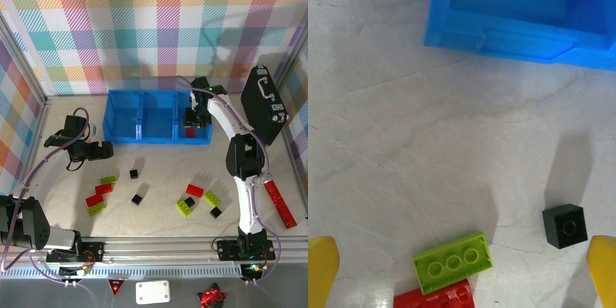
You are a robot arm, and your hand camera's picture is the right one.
What's the real length of the lime brick located at [452, 262], longest dimension? (in inches) Digits only.
2.5
How wide is the lime brick located at [452, 262], so I know how far to open the claw? (in inches) Digits only.
1.3
Tell me the distance between the red brick located at [433, 297] and the black cube located at [565, 225]. (in inches) Digits only.
5.1
